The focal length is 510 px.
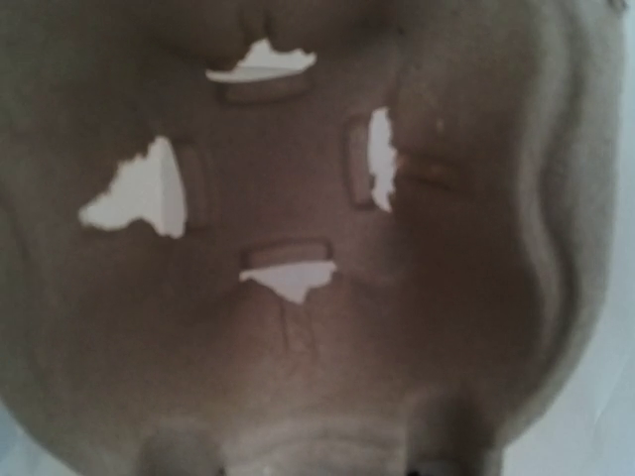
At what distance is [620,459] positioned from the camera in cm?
22.8
